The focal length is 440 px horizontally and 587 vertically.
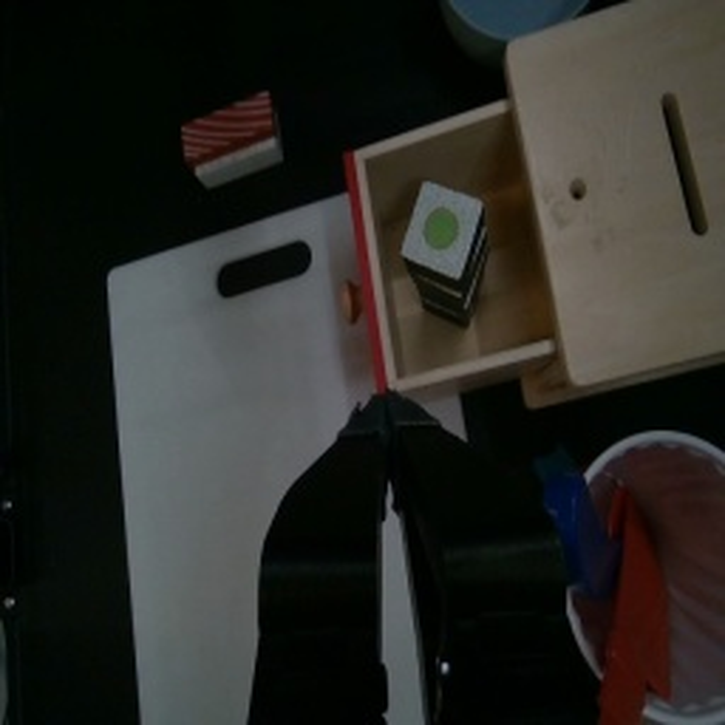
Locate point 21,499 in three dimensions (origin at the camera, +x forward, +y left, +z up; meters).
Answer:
(0.372, 0.292, -0.087)

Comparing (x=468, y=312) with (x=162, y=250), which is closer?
(x=468, y=312)

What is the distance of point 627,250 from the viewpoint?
0.226 meters

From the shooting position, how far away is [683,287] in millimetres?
220

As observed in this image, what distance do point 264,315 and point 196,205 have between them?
0.315ft

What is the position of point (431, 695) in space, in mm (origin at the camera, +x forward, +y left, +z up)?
(102, -15, -58)

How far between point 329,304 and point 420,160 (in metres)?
0.114

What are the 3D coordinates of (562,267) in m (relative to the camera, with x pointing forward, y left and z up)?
(0.230, -0.103, 0.037)

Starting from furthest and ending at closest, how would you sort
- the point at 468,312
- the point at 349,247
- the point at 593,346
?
1. the point at 349,247
2. the point at 468,312
3. the point at 593,346

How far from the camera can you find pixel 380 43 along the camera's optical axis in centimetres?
36.6

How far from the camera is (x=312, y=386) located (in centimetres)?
34.8

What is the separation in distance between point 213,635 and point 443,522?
0.325 meters

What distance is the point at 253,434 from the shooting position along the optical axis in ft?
1.154

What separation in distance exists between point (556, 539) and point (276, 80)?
0.379 m

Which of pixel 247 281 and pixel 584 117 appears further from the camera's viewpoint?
pixel 247 281

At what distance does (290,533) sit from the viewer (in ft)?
0.246

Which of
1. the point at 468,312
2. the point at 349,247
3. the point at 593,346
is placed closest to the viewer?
the point at 593,346

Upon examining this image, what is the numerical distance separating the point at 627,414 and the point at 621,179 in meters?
0.143

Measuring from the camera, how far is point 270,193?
0.367 m

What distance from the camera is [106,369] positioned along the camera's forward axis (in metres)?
0.372

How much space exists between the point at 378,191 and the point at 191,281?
0.571 ft

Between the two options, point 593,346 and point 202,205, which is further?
point 202,205

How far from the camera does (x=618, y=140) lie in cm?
23.1
